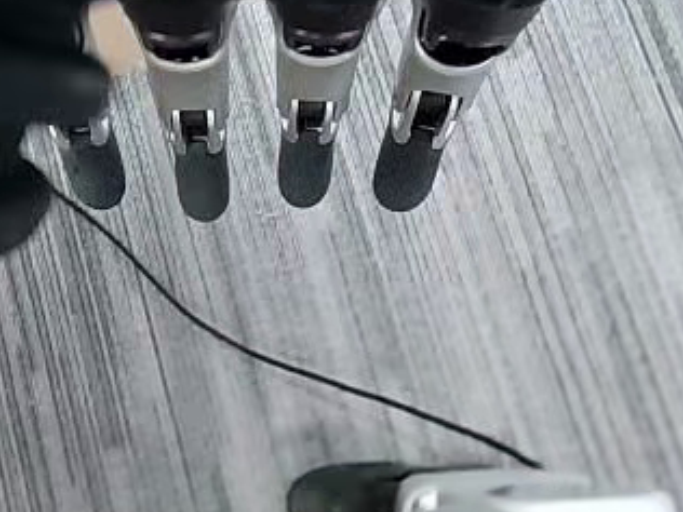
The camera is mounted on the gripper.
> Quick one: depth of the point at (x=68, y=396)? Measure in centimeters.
60.4 centimeters.
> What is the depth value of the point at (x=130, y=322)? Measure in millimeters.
624 millimeters.
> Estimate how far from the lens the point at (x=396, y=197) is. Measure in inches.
7.6 inches.
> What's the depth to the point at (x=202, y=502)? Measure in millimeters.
580 millimeters.
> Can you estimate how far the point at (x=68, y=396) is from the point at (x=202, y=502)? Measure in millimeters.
166 millimeters.
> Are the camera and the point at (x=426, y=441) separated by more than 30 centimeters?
Yes.
